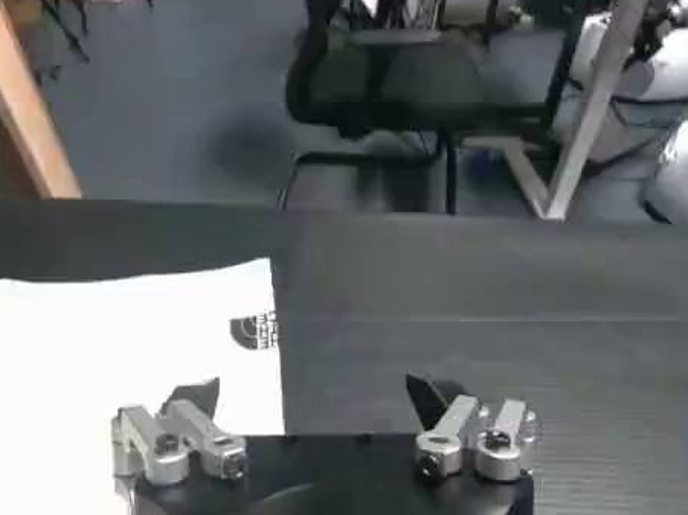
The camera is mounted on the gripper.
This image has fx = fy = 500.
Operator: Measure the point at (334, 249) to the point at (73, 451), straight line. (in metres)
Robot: 0.19 m
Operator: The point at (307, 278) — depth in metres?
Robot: 0.31 m
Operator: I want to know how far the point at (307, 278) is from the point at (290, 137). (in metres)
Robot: 2.01 m
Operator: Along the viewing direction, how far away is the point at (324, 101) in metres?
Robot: 1.34 m
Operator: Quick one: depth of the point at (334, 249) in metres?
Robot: 0.34 m
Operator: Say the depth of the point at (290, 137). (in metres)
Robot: 2.23 m
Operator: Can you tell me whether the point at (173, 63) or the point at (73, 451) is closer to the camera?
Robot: the point at (73, 451)
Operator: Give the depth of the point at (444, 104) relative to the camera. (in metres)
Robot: 1.34 m
